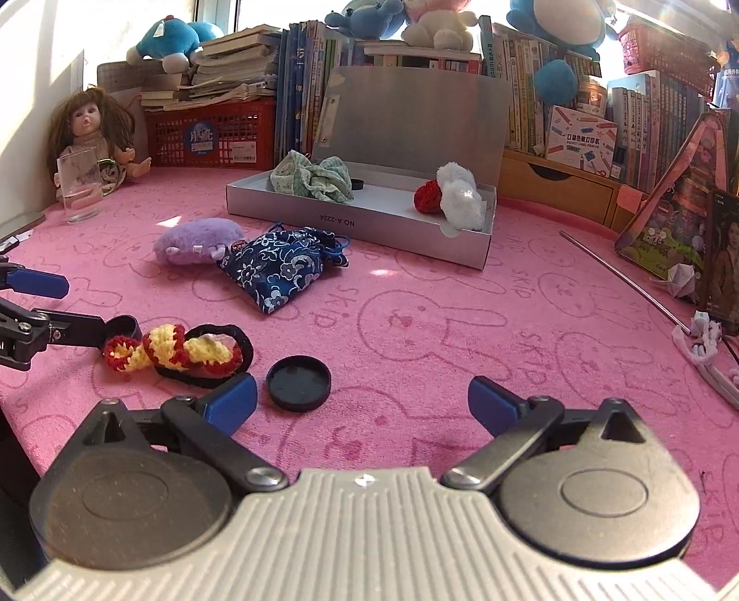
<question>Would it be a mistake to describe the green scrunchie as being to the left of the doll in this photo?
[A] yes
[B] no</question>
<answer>[A] yes</answer>
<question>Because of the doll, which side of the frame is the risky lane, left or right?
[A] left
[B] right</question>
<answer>[A] left</answer>
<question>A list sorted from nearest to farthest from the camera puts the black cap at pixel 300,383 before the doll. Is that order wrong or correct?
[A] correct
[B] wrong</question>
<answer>[A] correct</answer>
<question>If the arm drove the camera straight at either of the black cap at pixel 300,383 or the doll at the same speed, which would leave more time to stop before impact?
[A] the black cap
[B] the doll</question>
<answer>[B] the doll</answer>
